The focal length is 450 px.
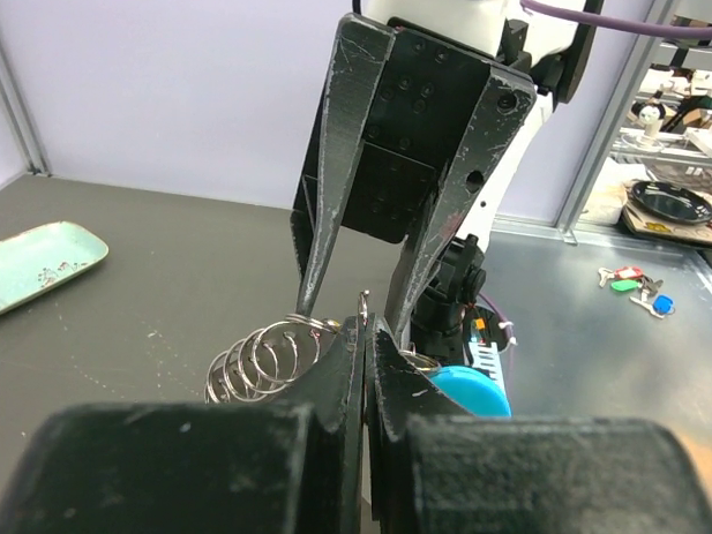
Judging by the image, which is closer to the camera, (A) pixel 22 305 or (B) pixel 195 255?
(A) pixel 22 305

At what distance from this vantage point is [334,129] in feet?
0.59

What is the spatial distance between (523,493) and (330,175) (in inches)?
6.40

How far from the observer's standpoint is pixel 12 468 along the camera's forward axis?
42.4 centimetres

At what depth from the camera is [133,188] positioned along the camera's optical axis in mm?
825

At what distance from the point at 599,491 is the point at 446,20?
0.627ft

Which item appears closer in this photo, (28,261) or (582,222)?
(28,261)

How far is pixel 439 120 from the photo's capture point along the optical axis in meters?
0.20

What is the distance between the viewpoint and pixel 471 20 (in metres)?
0.18

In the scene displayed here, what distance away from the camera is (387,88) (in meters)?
0.19

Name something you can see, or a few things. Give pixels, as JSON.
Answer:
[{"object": "coiled wire keyring", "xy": [255, 361]}]

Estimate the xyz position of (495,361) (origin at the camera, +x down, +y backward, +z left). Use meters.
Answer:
(0.121, -0.574, -0.179)

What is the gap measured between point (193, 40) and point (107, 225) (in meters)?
0.32

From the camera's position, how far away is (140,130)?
2.678ft

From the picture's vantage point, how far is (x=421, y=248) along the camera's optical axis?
0.18 meters

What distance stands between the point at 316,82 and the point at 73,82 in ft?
1.41

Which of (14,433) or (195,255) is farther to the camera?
(195,255)

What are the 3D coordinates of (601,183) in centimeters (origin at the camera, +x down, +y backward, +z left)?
(-15.8, -84.5, -46.7)
